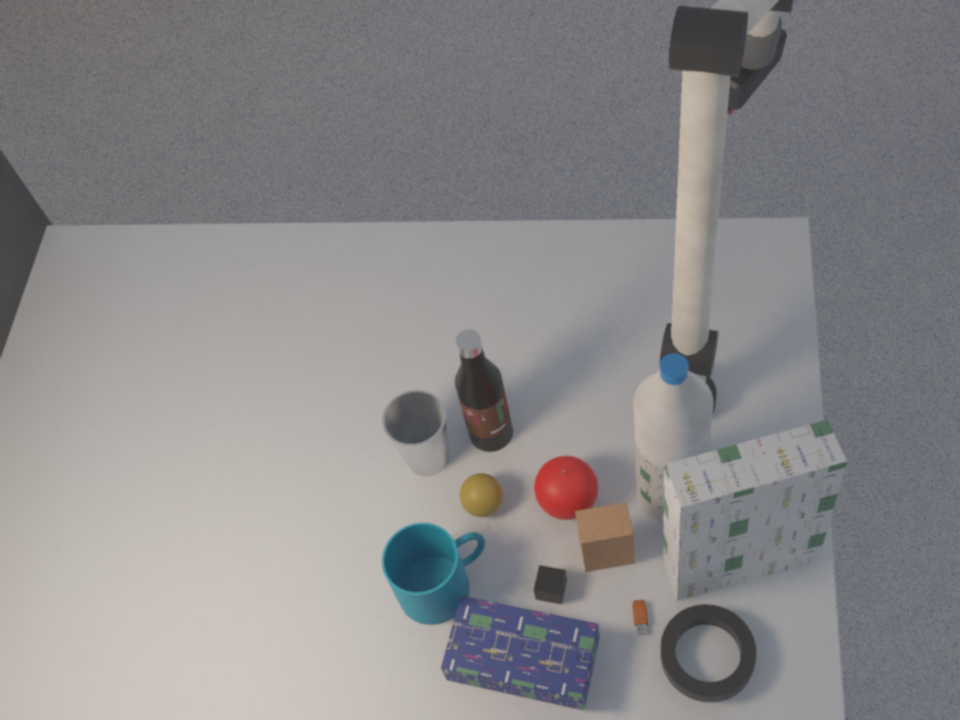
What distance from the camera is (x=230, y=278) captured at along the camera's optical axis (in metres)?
1.794

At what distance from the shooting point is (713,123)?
1145 mm

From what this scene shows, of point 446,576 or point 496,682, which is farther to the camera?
point 446,576

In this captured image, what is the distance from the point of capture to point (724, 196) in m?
2.829

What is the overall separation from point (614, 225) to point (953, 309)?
118.1cm

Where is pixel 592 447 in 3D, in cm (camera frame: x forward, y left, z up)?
(156.6, -14.9, -11.6)

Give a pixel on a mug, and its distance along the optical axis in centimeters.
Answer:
(426, 568), 150.0 centimeters

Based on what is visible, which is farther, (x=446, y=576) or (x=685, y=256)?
(x=446, y=576)

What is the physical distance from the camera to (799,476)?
1219 mm

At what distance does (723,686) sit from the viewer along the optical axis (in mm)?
1356

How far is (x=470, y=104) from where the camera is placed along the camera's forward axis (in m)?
3.094

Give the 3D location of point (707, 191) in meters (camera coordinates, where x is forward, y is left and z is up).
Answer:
(1.218, -0.234, 0.173)

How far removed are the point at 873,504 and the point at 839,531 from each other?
93mm

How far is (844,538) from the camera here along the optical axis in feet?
7.686

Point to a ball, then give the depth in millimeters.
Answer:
(481, 495), 1489 millimeters

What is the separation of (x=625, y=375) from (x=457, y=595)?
39.4cm

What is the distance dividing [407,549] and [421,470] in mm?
126

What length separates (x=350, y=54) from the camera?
3250 millimetres

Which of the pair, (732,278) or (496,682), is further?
(732,278)
